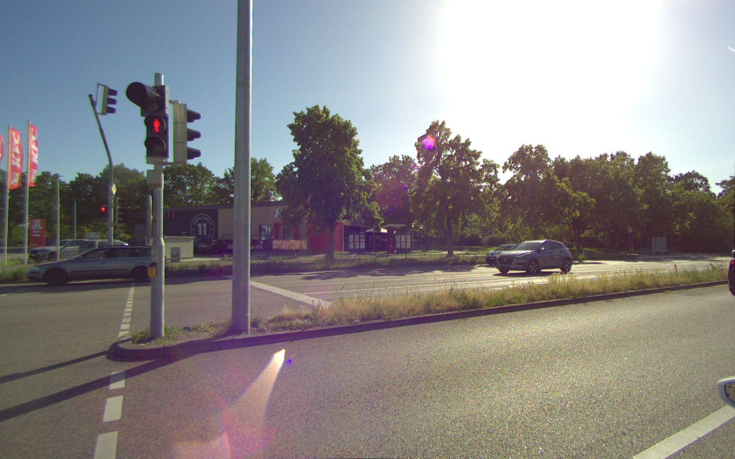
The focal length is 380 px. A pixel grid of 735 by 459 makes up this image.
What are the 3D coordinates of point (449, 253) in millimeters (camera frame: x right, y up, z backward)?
(7164, -1865, -33971)

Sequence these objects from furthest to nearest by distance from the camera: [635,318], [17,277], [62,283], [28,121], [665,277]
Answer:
1. [28,121]
2. [17,277]
3. [62,283]
4. [665,277]
5. [635,318]

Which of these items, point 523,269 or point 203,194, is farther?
point 203,194

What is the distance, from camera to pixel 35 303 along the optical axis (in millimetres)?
8552

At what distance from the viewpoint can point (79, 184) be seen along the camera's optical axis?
66123 millimetres

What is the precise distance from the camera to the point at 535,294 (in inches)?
335

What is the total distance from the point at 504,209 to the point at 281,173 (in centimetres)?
2683

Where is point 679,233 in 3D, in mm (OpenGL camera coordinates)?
(48770, -146, -59395)

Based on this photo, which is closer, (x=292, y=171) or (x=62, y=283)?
(x=62, y=283)

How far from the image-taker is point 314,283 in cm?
1301

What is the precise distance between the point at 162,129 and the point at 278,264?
1734 cm

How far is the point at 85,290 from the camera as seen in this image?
1154 centimetres

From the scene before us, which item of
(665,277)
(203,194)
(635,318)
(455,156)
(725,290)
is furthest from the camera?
(203,194)

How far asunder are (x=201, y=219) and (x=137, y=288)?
35.3 meters

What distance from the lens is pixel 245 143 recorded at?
541 centimetres

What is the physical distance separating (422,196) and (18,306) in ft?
93.8

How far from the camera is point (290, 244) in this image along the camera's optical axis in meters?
31.9

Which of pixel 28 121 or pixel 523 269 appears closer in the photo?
pixel 523 269

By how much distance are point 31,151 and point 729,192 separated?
110786mm

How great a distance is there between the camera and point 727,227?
5922 cm

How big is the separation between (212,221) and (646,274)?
42.9 meters

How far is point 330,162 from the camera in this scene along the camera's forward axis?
89.6 feet

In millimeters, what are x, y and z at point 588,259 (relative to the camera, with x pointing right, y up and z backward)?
(17097, -2076, -29526)
